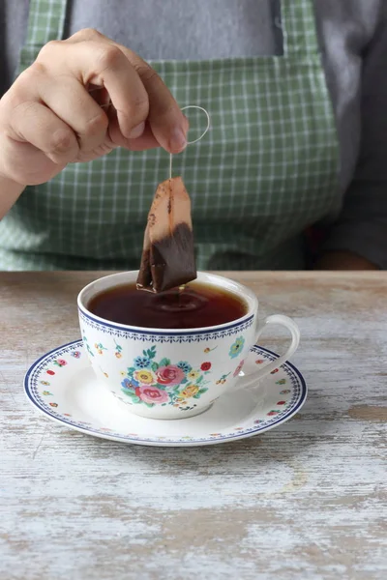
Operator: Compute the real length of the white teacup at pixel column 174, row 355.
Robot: About 4.3 inches
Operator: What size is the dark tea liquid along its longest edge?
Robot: About 3.5 inches
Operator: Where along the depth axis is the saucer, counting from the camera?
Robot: About 23.7 inches
